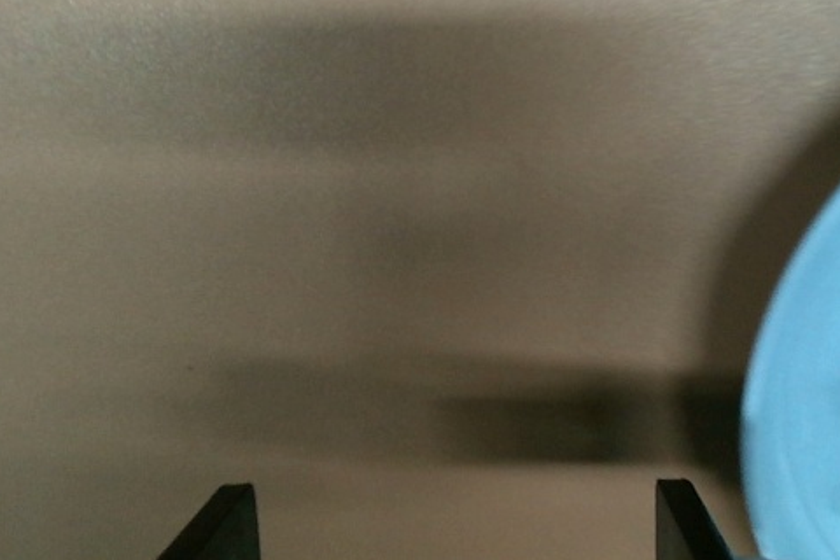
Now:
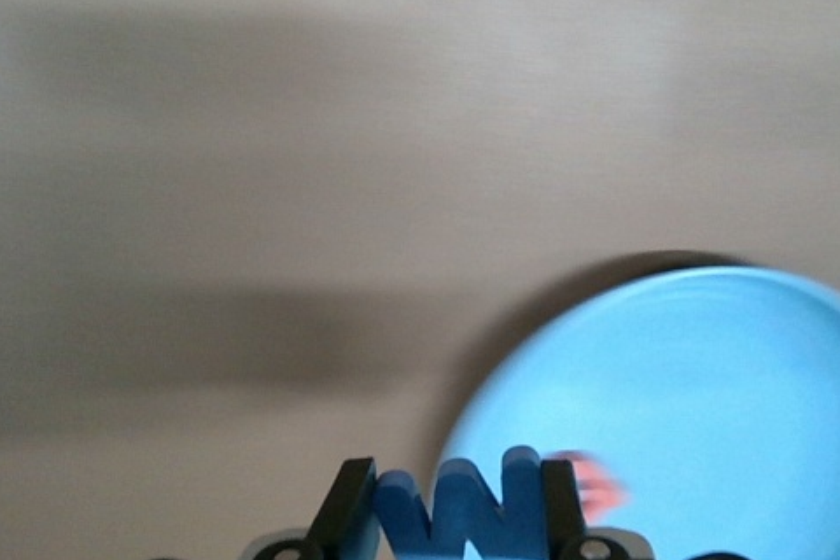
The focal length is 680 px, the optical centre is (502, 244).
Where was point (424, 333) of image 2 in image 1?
[731, 106]
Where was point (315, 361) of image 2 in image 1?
[560, 148]
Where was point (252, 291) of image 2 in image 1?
[473, 33]
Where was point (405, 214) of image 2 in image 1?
out of view
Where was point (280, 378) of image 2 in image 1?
[509, 174]
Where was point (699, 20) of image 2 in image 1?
out of view
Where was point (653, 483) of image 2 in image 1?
out of view
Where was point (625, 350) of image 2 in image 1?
out of view
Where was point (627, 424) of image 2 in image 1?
out of view
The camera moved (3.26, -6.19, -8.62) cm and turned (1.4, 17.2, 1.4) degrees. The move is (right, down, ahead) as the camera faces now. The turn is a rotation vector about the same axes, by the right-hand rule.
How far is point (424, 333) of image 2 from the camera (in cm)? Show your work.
In image 1: (731, 106)
Lens distortion: small
Corrected for the turn = (731, 106) rotated by (-1.4, -17.2, -1.4) degrees = (515, 127)
Parallax in y = 127 - 333 = -206 px
Pixels from centre = 127 - 244 = -117 px
Depth = (focal length * move down - pixels from centre * move ahead) / parallax = (680 * (-6.19) - (-117) * (-8.62)) / (-206) = (-4209.2 - 1008.54) / (-206) = -5217.74 / (-206) = 25.3 cm
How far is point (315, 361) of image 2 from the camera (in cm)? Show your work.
In image 1: (560, 148)
Lens distortion: small
Corrected for the turn = (560, 148) rotated by (-1.4, -17.2, -1.4) degrees = (351, 164)
Parallax in y = 164 - 361 = -197 px
Pixels from centre = 164 - 244 = -80 px
Depth = (focal length * move down - pixels from centre * move ahead) / parallax = (680 * (-6.19) - (-80) * (-8.62)) / (-197) = (-4209.2 - 689.6) / (-197) = -4898.8 / (-197) = 24.9 cm
